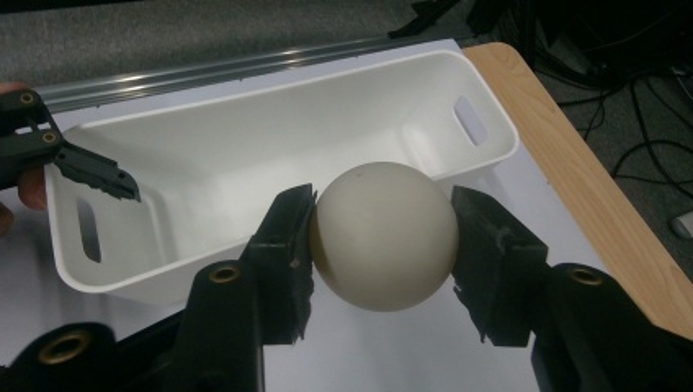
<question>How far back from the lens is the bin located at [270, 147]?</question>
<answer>11.3 inches</answer>
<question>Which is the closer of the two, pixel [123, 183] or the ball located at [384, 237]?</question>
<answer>the ball located at [384, 237]</answer>
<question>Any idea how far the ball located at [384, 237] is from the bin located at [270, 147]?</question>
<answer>8.7 inches</answer>
